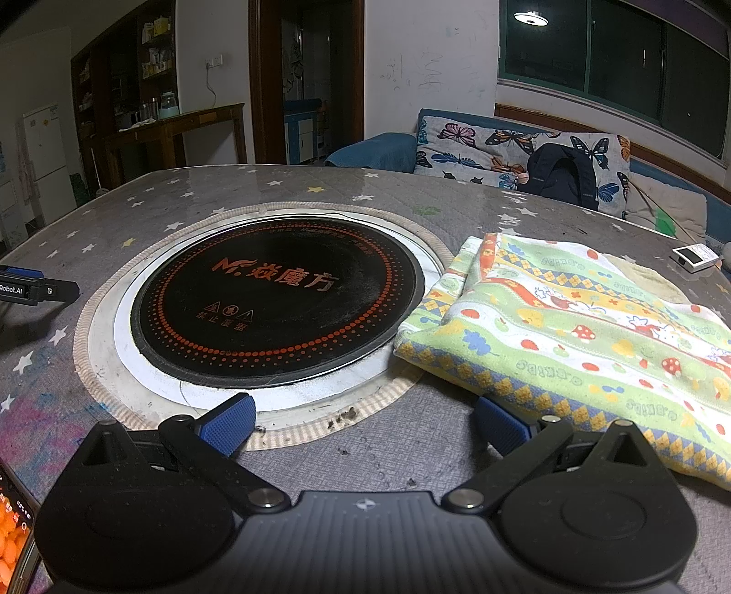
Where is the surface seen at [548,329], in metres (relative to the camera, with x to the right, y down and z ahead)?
(0.081, 0.007, 0.137)

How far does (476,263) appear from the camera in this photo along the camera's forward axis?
0.596 feet

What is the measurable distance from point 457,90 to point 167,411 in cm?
181.6

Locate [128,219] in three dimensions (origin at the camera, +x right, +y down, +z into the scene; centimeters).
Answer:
(-30.8, -12.1, 33.5)

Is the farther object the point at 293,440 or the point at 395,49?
the point at 395,49

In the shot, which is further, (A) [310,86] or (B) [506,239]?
(A) [310,86]

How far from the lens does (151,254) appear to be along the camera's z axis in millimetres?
250

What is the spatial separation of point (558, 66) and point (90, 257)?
98.74 inches

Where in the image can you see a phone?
[16, 535]

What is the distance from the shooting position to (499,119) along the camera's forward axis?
1416 millimetres

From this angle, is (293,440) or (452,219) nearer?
(293,440)

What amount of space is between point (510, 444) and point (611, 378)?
0.199ft

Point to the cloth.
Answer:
[571,329]

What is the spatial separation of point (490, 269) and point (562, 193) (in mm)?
1159

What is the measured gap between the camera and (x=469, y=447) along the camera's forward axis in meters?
0.12

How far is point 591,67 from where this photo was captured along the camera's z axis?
1.40m

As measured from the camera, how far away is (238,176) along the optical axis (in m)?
0.45

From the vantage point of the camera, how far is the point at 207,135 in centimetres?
193.9

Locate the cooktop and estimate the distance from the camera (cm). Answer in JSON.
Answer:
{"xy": [279, 297], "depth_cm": 19.8}

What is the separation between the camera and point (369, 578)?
3.7 cm
